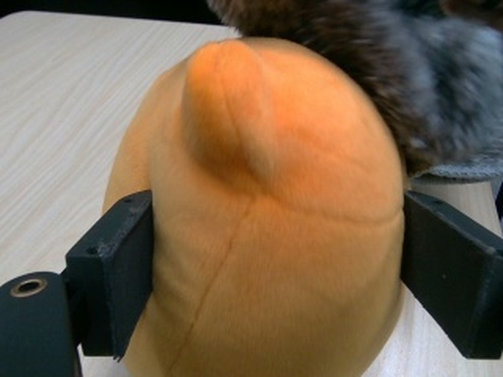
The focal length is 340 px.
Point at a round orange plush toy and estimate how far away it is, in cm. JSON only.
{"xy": [260, 150], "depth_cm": 7.1}
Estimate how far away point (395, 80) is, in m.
0.104
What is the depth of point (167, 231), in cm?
8.0
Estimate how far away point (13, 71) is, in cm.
36.9
